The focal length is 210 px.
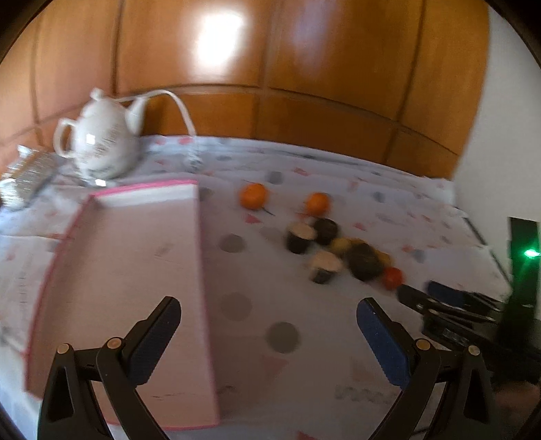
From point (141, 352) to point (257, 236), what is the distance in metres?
0.21

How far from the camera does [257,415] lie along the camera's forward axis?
0.11 metres

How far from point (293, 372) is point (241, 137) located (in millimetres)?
486

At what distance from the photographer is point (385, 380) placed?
13.5 centimetres

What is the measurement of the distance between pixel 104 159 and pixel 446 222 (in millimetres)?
802

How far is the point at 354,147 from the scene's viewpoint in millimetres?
525

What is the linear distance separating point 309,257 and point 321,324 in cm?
9.0

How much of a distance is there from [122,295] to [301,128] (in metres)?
0.50

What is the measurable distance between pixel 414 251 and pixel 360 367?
0.773ft

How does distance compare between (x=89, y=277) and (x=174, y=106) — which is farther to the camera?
(x=174, y=106)

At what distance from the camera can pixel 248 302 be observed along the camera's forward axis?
191 mm

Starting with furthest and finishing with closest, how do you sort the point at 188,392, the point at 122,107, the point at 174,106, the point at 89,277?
the point at 174,106, the point at 122,107, the point at 89,277, the point at 188,392

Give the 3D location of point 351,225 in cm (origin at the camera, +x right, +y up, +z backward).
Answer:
(13.3, -0.8, -33.0)

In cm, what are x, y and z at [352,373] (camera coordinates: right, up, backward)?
(7.4, -13.5, -14.3)

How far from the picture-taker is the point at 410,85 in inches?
15.85

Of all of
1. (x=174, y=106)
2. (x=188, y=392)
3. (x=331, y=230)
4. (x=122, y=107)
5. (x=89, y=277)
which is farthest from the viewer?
(x=174, y=106)

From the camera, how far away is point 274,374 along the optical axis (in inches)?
5.45

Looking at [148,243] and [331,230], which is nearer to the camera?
[148,243]

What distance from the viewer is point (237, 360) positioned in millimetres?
144

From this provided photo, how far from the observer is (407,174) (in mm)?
559

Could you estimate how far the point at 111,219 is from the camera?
24.4cm

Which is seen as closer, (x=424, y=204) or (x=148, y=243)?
(x=148, y=243)

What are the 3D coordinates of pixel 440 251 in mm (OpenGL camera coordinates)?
(330, -53, -310)
